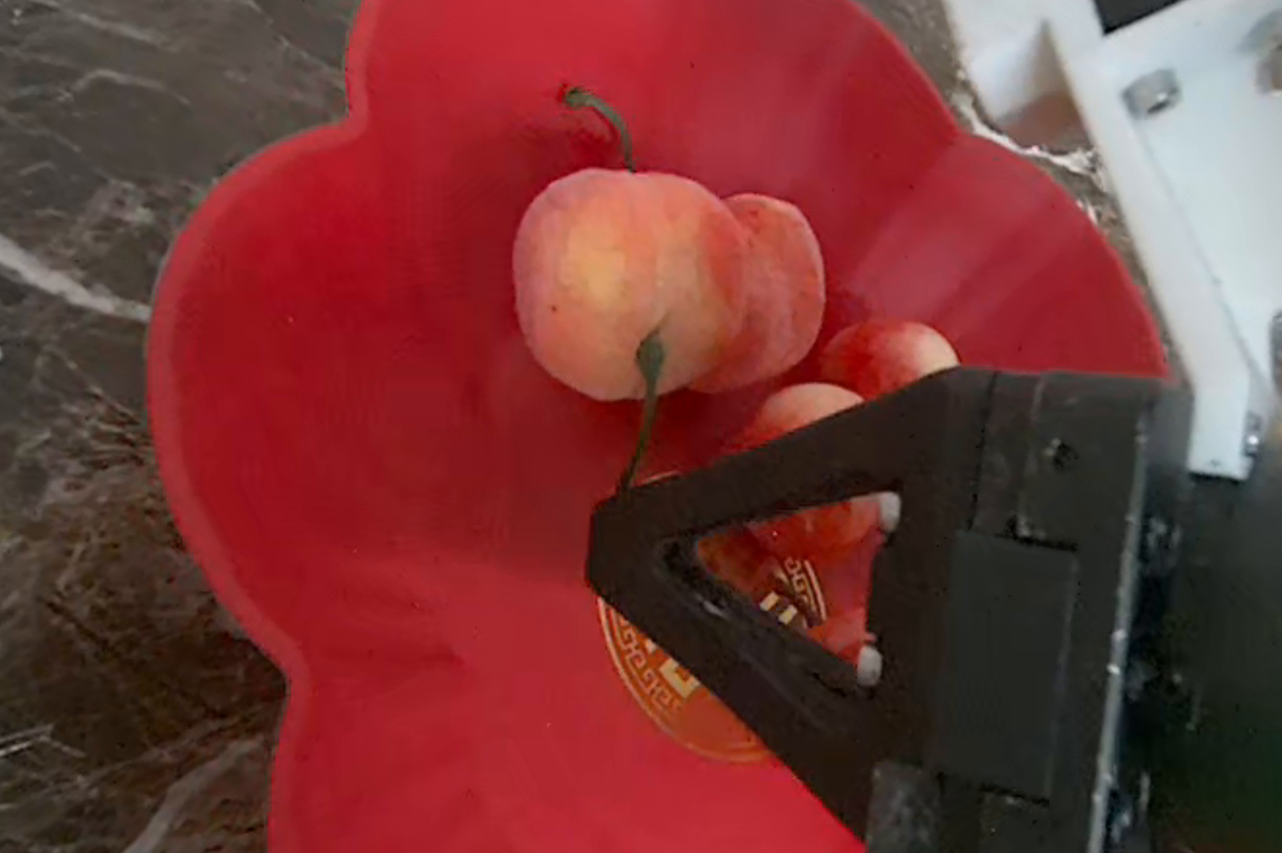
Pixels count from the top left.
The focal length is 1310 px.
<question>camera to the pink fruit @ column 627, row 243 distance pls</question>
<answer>roughly 9.6 in</answer>
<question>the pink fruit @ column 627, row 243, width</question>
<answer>roughly 1.8 in</answer>
